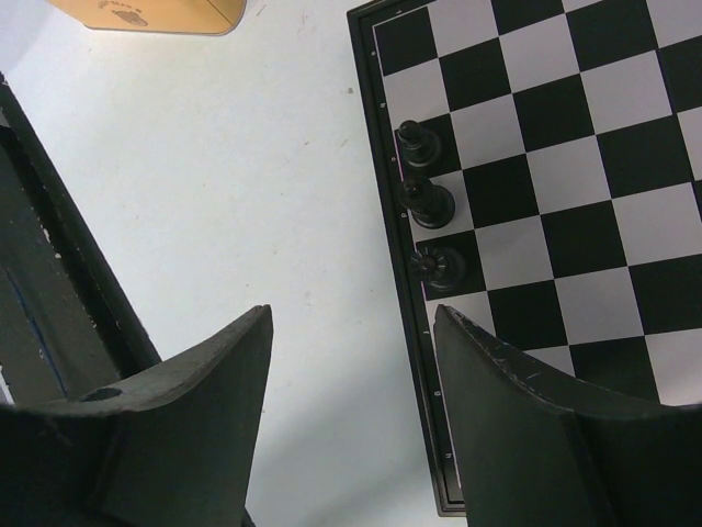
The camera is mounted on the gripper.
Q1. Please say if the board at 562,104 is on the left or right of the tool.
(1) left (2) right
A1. (2)

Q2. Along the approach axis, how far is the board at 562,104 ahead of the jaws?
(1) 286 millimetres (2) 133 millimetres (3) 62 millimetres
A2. (2)

